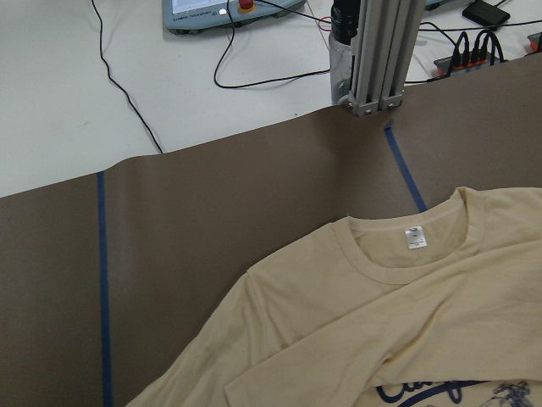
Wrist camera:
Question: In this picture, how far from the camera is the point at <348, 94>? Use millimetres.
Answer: About 563 millimetres.

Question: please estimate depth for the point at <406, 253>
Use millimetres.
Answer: Estimated at 452 millimetres.

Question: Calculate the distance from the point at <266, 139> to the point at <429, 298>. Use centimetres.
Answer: Somewhere around 28.9 centimetres.

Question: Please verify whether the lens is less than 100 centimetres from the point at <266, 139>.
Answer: Yep

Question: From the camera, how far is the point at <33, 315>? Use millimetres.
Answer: Roughly 469 millimetres from the viewpoint.

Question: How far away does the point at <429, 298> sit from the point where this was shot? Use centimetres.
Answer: Roughly 42.5 centimetres from the viewpoint.

